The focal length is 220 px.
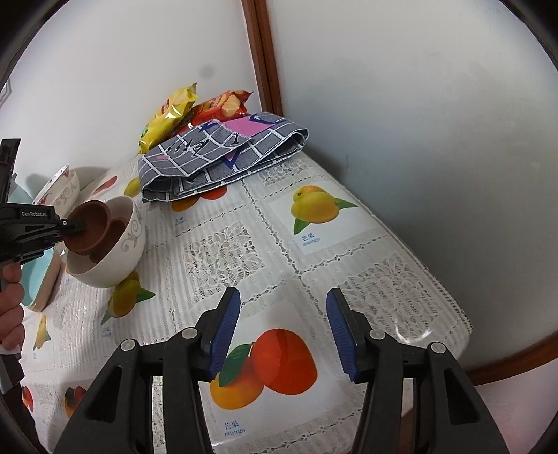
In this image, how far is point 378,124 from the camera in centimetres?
29.1

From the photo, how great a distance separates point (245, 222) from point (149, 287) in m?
0.13

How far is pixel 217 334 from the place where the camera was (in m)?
0.07

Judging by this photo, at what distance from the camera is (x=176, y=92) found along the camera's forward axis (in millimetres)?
364

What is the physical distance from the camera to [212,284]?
18.9 cm

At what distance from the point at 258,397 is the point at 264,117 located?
39.3 centimetres

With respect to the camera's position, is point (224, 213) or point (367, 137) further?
point (367, 137)

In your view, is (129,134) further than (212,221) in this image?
Yes

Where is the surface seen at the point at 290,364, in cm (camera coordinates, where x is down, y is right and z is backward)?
(9.0, 0.5, -13.5)

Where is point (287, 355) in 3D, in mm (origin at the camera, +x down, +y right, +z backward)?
(84, 3, -139)

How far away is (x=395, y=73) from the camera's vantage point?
20.2 cm

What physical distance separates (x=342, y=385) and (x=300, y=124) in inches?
22.47

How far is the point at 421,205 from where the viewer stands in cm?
28.6

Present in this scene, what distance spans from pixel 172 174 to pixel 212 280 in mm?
158

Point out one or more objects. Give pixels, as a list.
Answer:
- brown bowl (87, 227)

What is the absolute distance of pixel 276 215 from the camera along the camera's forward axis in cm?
23.1

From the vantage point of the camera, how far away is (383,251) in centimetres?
18.9

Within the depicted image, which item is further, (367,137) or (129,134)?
(129,134)
